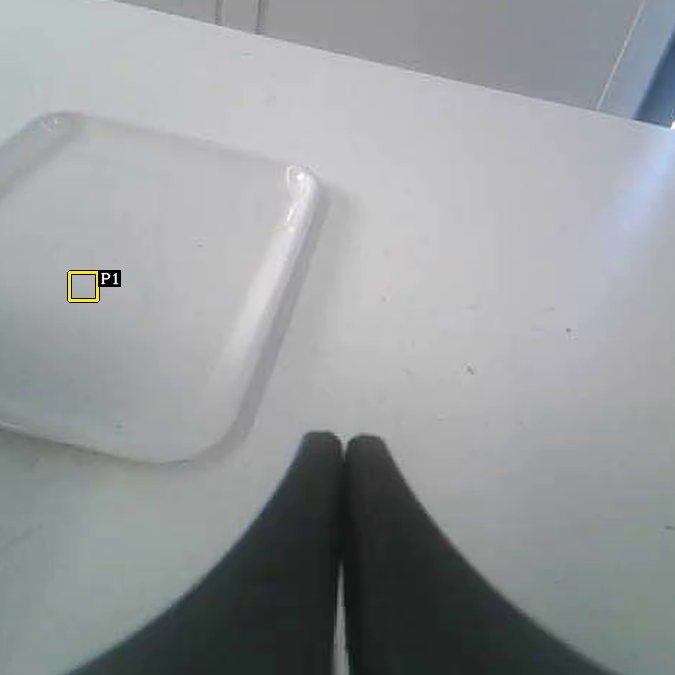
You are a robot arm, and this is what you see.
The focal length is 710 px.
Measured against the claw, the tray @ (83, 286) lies left.
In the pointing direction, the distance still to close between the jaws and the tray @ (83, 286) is 25 cm.
